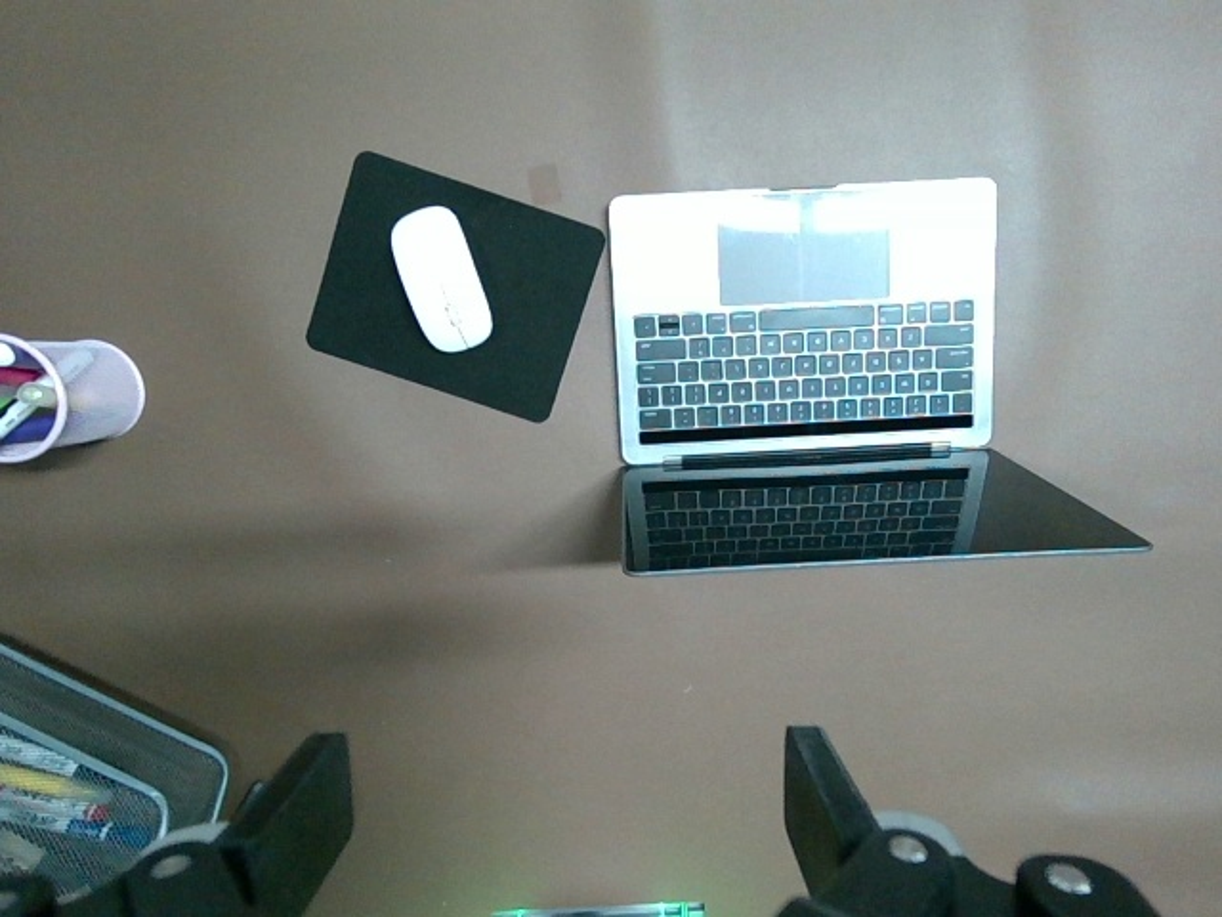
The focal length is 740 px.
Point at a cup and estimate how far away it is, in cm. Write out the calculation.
Pixel: (69, 392)
Edge pixels: (72, 342), (72, 444)
Span in the image = 444 − 342 = 102 px
Actual span ≈ 7.9 cm
Depth = focal length × actual span / span in the image = 740 × 7.9 / 102 = 57.3 cm
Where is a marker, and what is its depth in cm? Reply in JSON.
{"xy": [128, 835], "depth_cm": 61.2}
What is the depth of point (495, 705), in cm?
64.7
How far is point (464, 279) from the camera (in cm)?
57.3
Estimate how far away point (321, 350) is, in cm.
60.0
